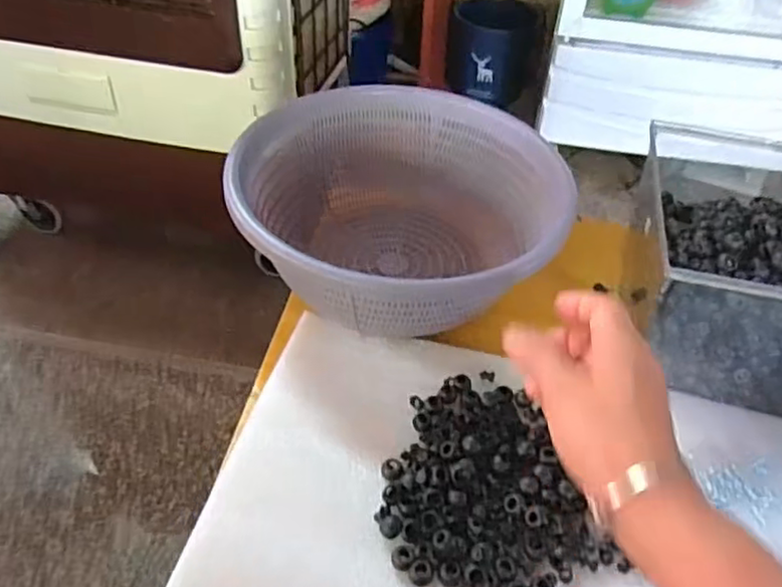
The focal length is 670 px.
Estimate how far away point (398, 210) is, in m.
0.563
